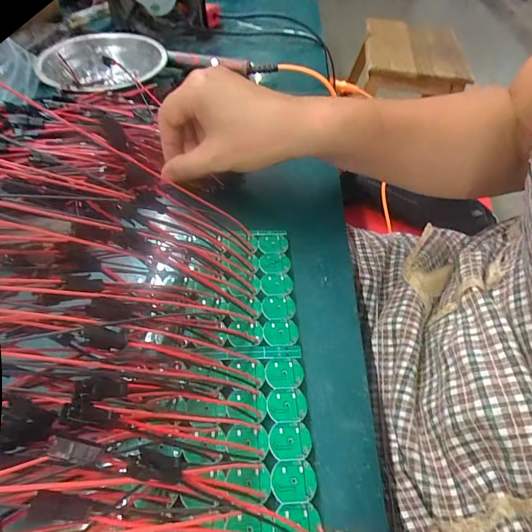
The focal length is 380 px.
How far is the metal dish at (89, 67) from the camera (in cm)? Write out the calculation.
Endpoints: (36, 62), (167, 62)
Real size ~ 13.8 cm
Size in the image = 167 - 36 = 131 px
Distance from the camera = focal length * real size / size in the image = 380 * 13.8 / 131 = 40.0 cm
